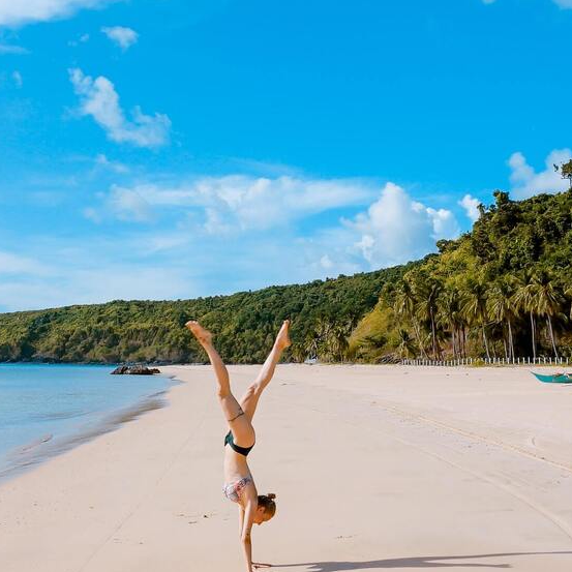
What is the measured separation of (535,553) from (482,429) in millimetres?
11487

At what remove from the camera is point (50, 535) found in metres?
9.29

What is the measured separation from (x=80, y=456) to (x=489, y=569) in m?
13.7

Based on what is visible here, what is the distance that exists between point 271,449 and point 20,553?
8454 millimetres

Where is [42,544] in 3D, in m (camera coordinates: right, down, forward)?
(-2.85, 3.04, 8.78)

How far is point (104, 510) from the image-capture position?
10.7 m

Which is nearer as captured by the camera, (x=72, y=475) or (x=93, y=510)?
(x=93, y=510)

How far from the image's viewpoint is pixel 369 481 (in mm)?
11870

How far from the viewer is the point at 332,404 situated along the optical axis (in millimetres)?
30723

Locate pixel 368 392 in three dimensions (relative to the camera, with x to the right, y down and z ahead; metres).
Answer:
(4.48, 5.77, 39.66)

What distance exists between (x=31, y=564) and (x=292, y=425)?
1445 centimetres

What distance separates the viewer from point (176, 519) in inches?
377

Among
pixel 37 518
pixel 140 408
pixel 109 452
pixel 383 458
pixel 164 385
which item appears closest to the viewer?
pixel 37 518

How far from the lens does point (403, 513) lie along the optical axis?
30.9 ft

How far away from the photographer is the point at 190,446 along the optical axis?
18.3 m

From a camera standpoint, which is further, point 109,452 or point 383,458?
point 109,452

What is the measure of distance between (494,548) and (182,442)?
13006 millimetres

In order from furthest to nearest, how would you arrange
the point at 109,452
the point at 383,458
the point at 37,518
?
1. the point at 109,452
2. the point at 383,458
3. the point at 37,518

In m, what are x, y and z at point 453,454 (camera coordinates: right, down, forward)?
(3.30, 3.32, 14.44)

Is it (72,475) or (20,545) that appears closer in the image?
(20,545)

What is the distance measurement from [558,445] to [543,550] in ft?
26.8

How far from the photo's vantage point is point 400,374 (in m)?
68.4

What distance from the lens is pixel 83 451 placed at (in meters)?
19.7
